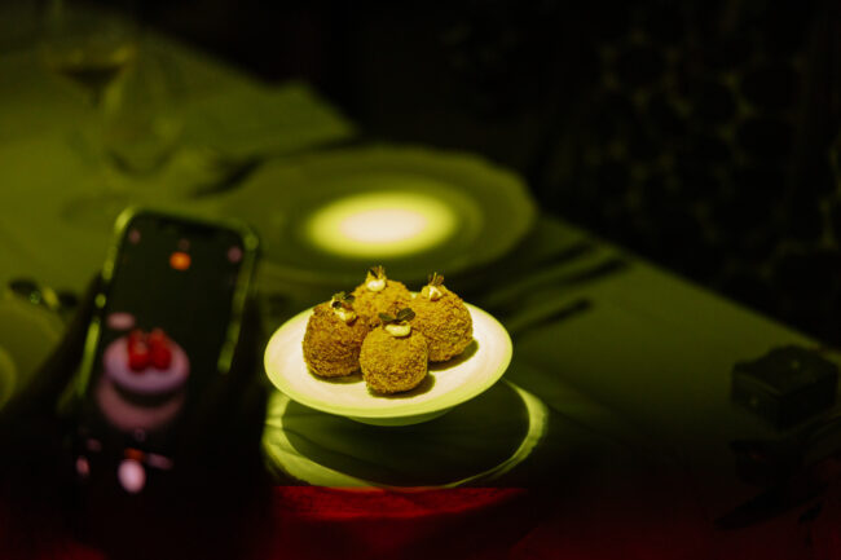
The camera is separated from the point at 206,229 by 88.0 centimetres.
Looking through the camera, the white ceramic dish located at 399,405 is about 74.6 centimetres away.
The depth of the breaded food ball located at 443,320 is 75.6 centimetres.
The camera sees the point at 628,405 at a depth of 84.9 centimetres.
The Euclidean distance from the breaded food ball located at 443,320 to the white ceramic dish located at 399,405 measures 5.2 centimetres.
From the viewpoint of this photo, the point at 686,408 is 84.0 centimetres away.
